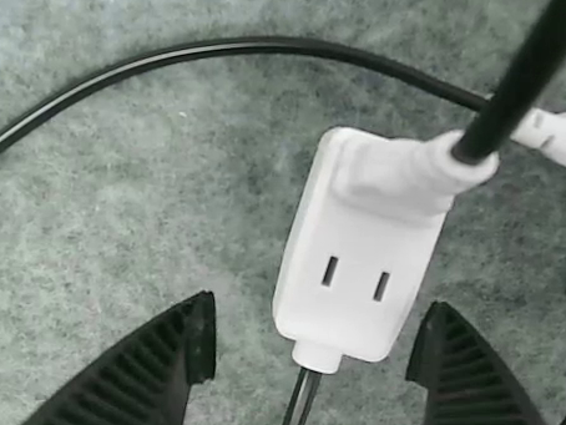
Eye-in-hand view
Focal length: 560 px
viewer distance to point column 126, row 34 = 13.3 centimeters
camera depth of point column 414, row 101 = 13.8 centimeters
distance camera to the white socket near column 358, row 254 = 12.4 centimeters
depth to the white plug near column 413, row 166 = 9.3 centimeters
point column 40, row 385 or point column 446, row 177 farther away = Point column 40, row 385
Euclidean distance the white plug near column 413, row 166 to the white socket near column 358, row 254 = 3.5 centimeters
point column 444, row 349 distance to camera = 11.4 centimeters
